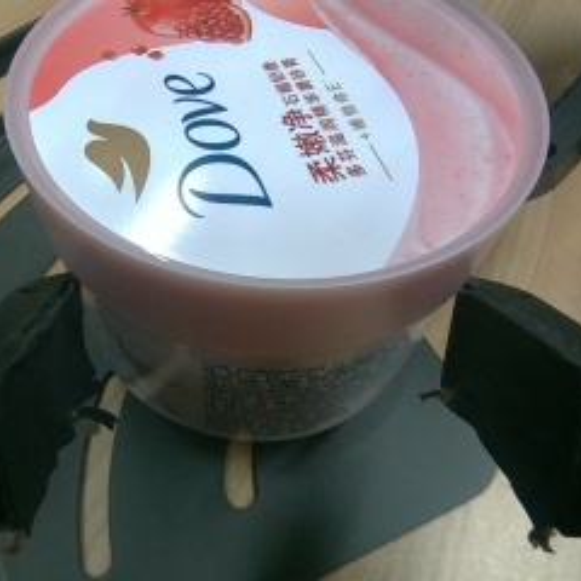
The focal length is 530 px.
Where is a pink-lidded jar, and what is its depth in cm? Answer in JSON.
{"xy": [279, 151], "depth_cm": 7.6}
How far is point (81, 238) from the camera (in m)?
0.071
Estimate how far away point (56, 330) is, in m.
0.080
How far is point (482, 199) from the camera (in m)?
0.073
